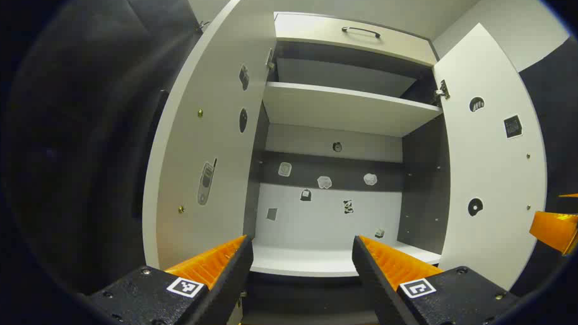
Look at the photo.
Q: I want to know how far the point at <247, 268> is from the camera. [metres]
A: 0.132 m
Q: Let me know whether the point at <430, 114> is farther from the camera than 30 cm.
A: Yes
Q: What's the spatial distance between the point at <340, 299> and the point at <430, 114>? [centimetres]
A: 65.3 cm
